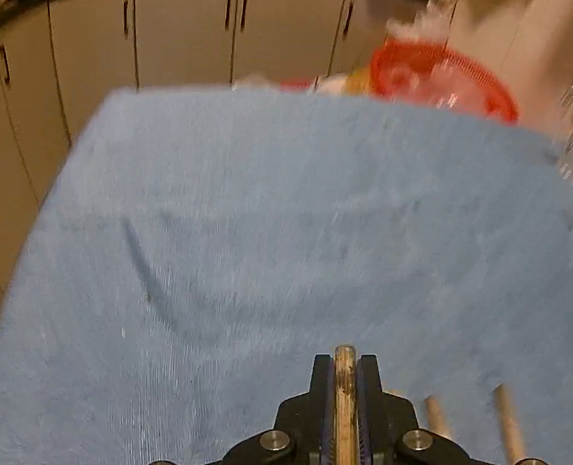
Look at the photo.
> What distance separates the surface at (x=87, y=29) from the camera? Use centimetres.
108.0cm
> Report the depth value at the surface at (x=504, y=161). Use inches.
15.2in
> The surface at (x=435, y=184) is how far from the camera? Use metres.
0.328m
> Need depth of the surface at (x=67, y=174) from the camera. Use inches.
11.4in
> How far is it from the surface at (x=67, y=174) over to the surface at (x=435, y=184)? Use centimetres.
33.5cm
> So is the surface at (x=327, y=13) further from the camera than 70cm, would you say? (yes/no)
yes
